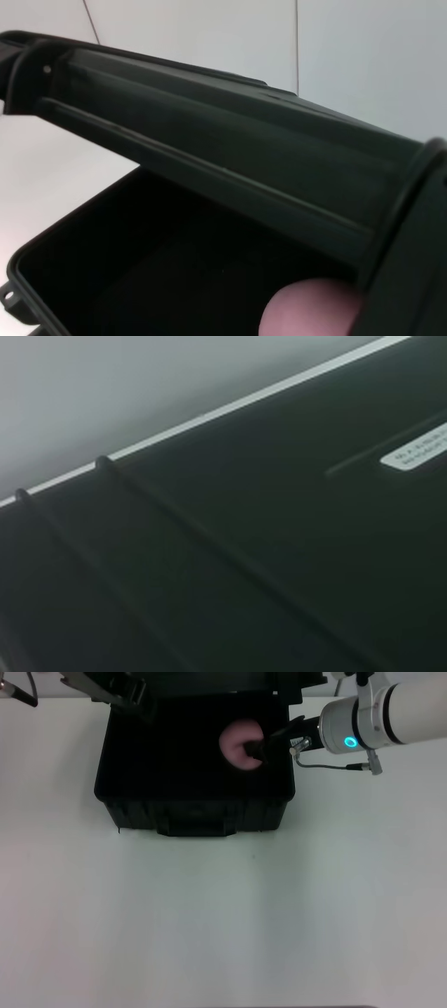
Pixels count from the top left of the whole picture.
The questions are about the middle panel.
Looking at the spot at 16,388 and the spot at 336,350, the one further back is the spot at 336,350.
The camera is separated from the spot at 70,375 by 47.5cm.
The distance between the lens and the spot at 32,463 is 50.6cm.
By my estimate, the spot at 28,352 is 45.3cm from the camera.
The spot at 101,376 sits 48.5cm from the camera.
